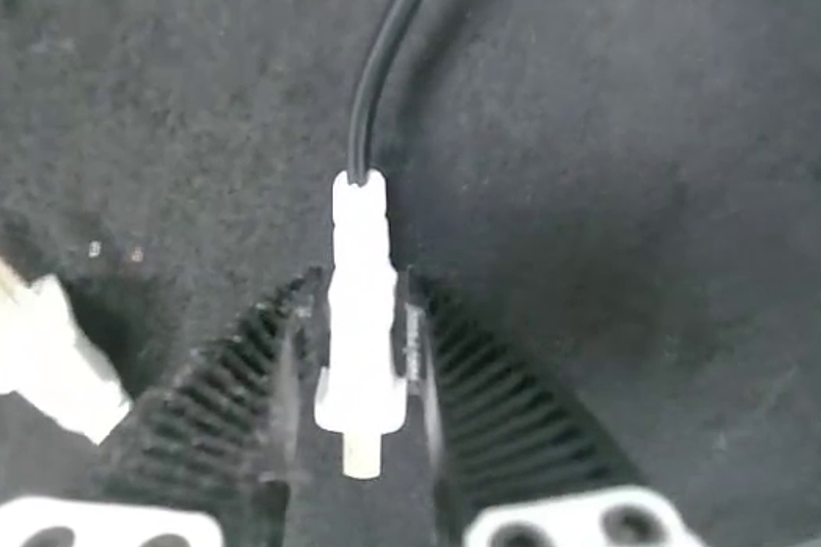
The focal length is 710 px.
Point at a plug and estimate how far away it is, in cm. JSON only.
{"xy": [361, 233], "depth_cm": 11.2}
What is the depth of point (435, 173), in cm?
11.7
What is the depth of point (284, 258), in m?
0.12
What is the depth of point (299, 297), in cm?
11.8
